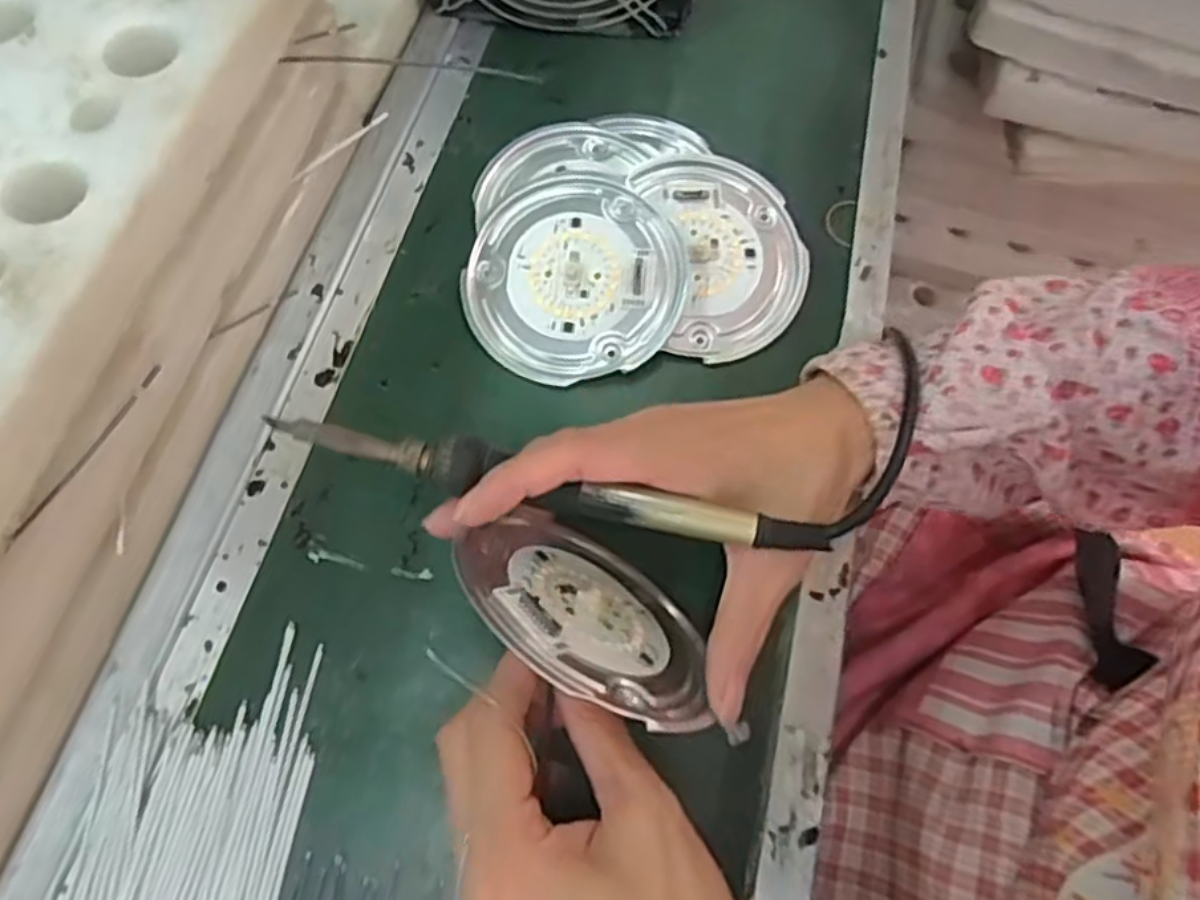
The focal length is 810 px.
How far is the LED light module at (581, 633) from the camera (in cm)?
29.4
